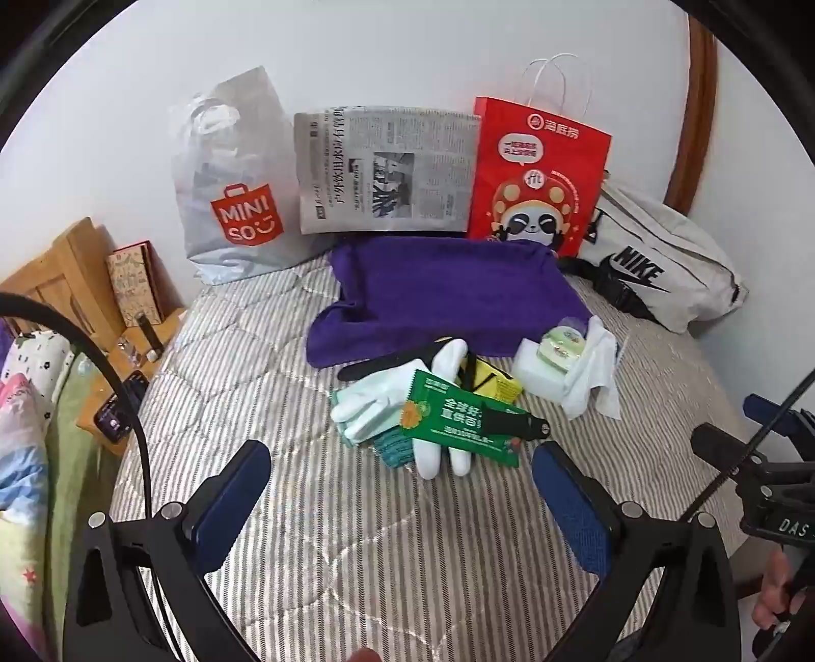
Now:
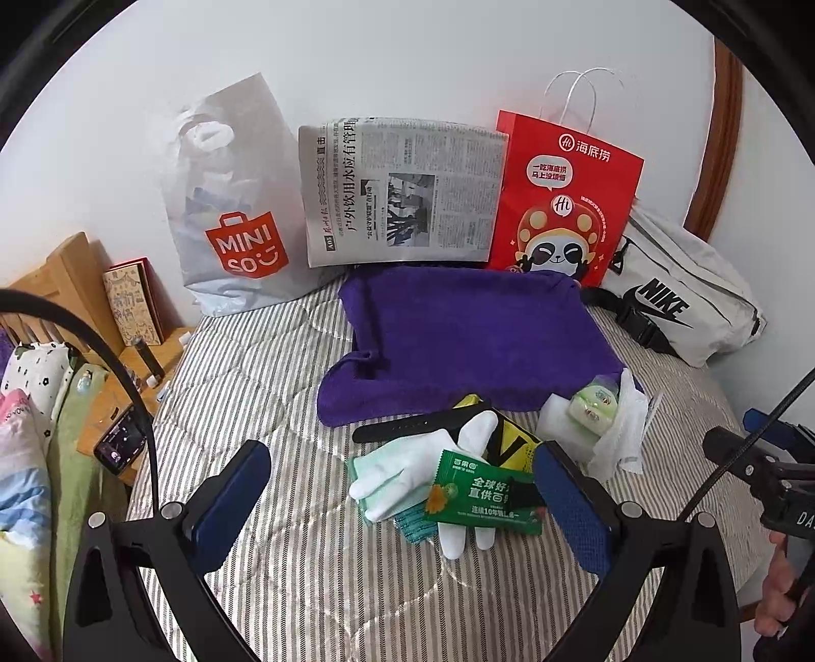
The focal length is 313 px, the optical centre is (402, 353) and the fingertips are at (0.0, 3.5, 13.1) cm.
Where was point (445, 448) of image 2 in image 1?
[417, 368]
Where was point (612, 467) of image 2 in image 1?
[584, 402]
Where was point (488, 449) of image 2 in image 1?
[460, 377]
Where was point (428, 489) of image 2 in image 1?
[402, 407]
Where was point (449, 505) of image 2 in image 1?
[422, 422]
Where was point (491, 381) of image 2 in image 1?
[467, 327]
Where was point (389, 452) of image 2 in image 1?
[370, 383]
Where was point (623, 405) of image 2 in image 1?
[591, 341]
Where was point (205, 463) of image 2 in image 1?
[201, 404]
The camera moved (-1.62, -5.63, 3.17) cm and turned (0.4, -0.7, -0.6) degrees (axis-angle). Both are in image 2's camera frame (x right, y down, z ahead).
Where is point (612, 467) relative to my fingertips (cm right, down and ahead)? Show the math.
In image 1: (584, 402)
Lens distortion: too large to triangulate
Depth ≈ 22.2 cm
Right of the camera ≈ 19.0 cm
Down from the camera ≈ 10.3 cm
Offset = (right, down, depth) - fingertips = (19.0, 10.3, 22.2) - (0.0, 3.5, 13.1) = (19.0, 6.8, 9.1) cm
Between the fingers? no
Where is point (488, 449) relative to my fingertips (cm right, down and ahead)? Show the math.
In image 1: (460, 377)
Lens distortion: too large to triangulate
Depth ≈ 26.0 cm
Right of the camera ≈ 7.6 cm
Down from the camera ≈ 8.5 cm
Offset = (right, down, depth) - fingertips = (7.6, 8.5, 26.0) - (0.0, 3.5, 13.1) = (7.6, 5.0, 12.9) cm
Between the fingers? no
